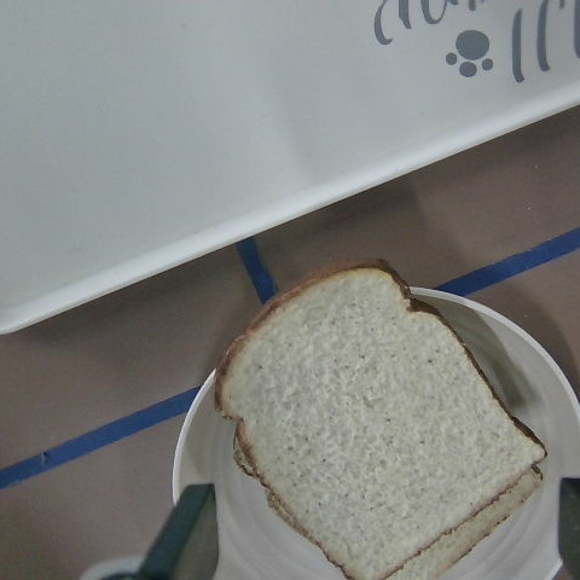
**Question:** How far forward must the end effector still travel before its fingertips draw even with the plate @ (x=260, y=546) in centimeters?
**Answer:** 12.1 cm

**Question:** For the next grasp on the plate @ (x=260, y=546), shift left or shift right?
**Answer:** left

**Question:** How much farther forward along the gripper's pointing direction is the bread than the fingertips in centimeters?
**Answer:** 7.2 cm

